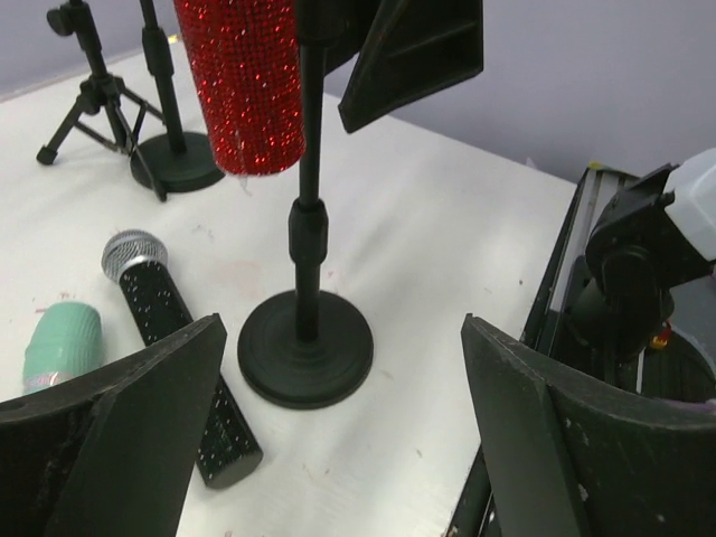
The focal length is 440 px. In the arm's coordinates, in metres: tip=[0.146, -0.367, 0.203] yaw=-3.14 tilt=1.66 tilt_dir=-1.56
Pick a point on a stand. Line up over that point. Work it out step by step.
Stand: at (177, 156)
Spot straight below the gripper: (320, 508)
Error right in the picture ≈ -0.187 m
Error up in the picture ≈ 0.356 m
Picture right, in the arm's axes = (cos(yaw), sin(yaw)) = (cos(-3.14), sin(-3.14)) = (-1.000, -0.002)
Picture up, in the arm's axes = (-sin(yaw), cos(yaw)) = (0.002, -1.000)
Move = error right × picture right + error up × picture up = -0.187 × (-1.000, -0.002) + 0.356 × (0.002, -1.000) = (0.188, -0.356) m
New position = tip + move = (0.146, -0.367) + (0.188, -0.356) = (0.334, -0.723) m
Distance to move = √(0.188² + (-0.356)²) = 0.403 m
Lined up before the move (within 0.02 m)? 0.403 ≥ 0.02, so no
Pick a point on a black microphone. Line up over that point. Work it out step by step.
Black microphone: at (135, 256)
Spot straight below the gripper: (320, 508)
Error right in the picture ≈ -0.162 m
Error up in the picture ≈ 0.167 m
Picture right, in the arm's axes = (cos(yaw), sin(yaw)) = (cos(-3.14), sin(-3.14)) = (-1.000, -0.002)
Picture up, in the arm's axes = (-sin(yaw), cos(yaw)) = (0.002, -1.000)
Move = error right × picture right + error up × picture up = -0.162 × (-1.000, -0.002) + 0.167 × (0.002, -1.000) = (0.162, -0.167) m
New position = tip + move = (0.146, -0.367) + (0.162, -0.167) = (0.308, -0.534) m
Distance to move = √(0.162² + (-0.167)²) = 0.233 m
Lined up before the move (within 0.02 m)? 0.233 ≥ 0.02, so no
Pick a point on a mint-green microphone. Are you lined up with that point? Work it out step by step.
Mint-green microphone: at (65, 349)
Spot straight below the gripper: (320, 508)
Error right in the picture ≈ -0.180 m
Error up in the picture ≈ 0.080 m
Picture right, in the arm's axes = (cos(yaw), sin(yaw)) = (cos(-3.14), sin(-3.14)) = (-1.000, -0.002)
Picture up, in the arm's axes = (-sin(yaw), cos(yaw)) = (0.002, -1.000)
Move = error right × picture right + error up × picture up = -0.180 × (-1.000, -0.002) + 0.080 × (0.002, -1.000) = (0.180, -0.080) m
New position = tip + move = (0.146, -0.367) + (0.180, -0.080) = (0.326, -0.447) m
Distance to move = √(0.180² + (-0.080)²) = 0.197 m
Lined up (within 0.02 m)? 0.197 ≥ 0.02, so no
